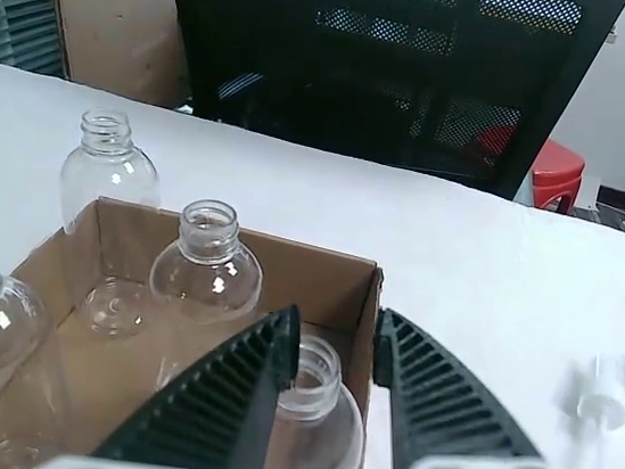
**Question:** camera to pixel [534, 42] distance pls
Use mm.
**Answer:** ~538 mm

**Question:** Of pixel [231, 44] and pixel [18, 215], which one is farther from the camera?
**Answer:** pixel [231, 44]

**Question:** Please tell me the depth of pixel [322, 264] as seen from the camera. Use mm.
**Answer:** ~288 mm

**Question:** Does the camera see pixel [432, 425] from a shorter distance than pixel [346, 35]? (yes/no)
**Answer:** yes

